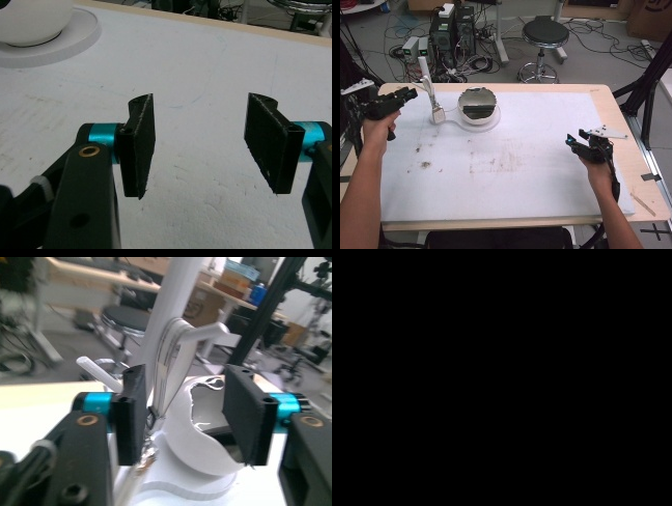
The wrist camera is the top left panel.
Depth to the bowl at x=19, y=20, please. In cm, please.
27.3

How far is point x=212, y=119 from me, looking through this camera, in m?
0.221

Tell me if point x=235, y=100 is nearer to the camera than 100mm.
No

